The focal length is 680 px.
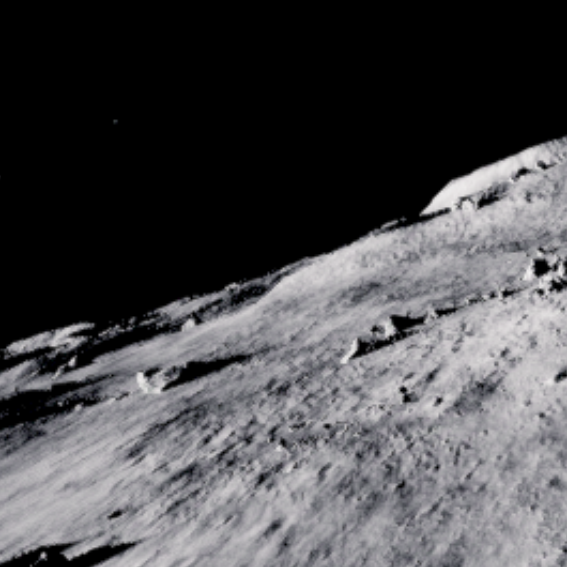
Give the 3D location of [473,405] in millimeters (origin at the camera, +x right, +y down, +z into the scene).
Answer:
(5239, 3373, 18023)

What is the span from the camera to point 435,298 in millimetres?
58801

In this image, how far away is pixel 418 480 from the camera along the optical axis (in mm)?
14526

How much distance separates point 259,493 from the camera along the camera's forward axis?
19.7 metres

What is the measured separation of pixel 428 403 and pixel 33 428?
69033mm

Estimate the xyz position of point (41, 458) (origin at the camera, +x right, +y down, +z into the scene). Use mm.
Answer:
(-16686, 12764, 53864)

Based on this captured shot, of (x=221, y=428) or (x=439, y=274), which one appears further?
(x=439, y=274)

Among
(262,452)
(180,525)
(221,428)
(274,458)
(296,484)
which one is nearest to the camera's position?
(296,484)

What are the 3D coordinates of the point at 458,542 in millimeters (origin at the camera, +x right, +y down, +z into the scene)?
(2906, 4283, 10866)

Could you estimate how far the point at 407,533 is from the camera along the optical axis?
12.1 metres

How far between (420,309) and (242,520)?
39993 millimetres

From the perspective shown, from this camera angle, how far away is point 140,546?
20133mm

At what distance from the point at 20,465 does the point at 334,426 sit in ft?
125

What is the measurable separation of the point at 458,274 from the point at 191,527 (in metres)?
54.5

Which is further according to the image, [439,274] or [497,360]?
[439,274]

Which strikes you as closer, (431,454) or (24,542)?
(431,454)

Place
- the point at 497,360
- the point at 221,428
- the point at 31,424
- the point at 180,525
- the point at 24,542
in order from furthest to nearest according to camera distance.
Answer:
the point at 31,424
the point at 221,428
the point at 24,542
the point at 497,360
the point at 180,525

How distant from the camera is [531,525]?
10208 millimetres

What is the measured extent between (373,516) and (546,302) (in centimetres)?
1821

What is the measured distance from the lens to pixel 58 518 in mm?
30973

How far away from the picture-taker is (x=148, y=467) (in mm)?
34121

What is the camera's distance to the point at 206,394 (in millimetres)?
54472

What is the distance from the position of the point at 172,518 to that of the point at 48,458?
3375 centimetres
